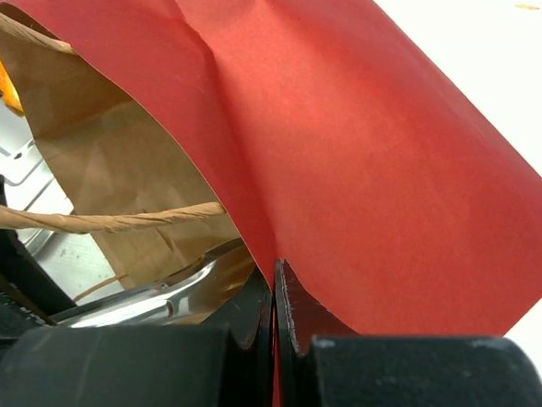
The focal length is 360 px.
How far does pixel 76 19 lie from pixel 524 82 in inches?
17.26

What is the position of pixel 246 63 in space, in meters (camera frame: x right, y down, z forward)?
(-0.013, -0.072, 0.188)

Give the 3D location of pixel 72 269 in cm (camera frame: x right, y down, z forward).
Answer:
(-18.3, 6.0, 33.3)

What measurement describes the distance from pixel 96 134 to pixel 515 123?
403 mm

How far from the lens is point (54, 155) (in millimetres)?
227

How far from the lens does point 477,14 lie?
1.384ft

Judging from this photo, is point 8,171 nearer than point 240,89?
No

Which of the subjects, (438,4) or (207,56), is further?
(438,4)

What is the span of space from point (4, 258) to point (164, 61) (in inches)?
6.12

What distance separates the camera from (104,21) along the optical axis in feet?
0.55

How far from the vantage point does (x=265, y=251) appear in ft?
0.47

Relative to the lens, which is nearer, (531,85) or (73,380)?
(73,380)

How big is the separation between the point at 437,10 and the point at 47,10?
420 mm

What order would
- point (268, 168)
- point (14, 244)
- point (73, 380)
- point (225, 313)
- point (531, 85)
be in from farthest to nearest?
point (531, 85)
point (14, 244)
point (268, 168)
point (225, 313)
point (73, 380)

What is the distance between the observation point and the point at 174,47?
175mm

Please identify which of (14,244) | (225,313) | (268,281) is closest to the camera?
(225,313)

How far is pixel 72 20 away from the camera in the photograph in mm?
161

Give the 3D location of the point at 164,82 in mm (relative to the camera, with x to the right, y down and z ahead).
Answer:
(-46, -52, 158)

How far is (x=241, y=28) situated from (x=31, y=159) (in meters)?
0.28

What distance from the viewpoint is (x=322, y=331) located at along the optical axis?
0.257 ft

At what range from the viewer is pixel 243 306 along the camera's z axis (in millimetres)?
94

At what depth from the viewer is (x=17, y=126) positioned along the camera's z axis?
0.37 meters

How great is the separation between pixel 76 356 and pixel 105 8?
187mm
